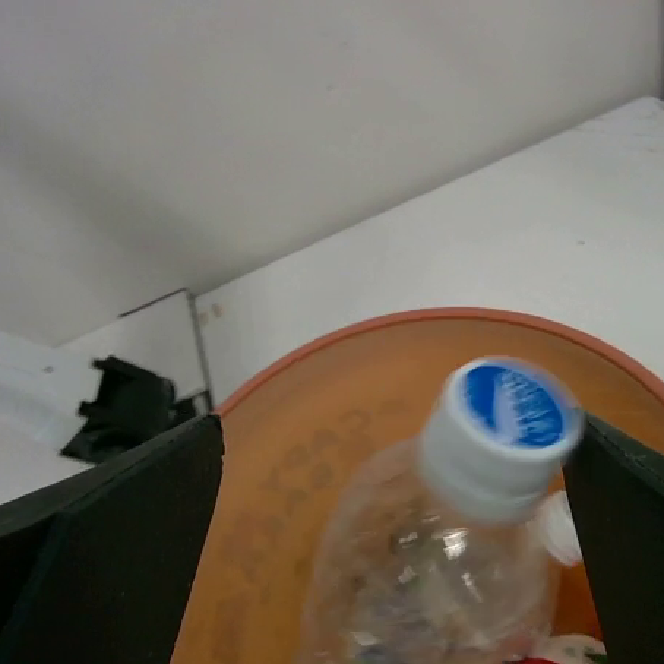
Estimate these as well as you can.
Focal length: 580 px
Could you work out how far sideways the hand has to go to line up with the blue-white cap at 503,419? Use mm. right 25
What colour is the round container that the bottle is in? The container is orange.
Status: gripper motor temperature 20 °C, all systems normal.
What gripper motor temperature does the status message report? 20 °C
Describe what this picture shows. A clear plastic bottle with a cap stands in an orange container between two dark gripper fingers, with a pale surface and wall behind.
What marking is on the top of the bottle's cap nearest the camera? A blue patch with white markings
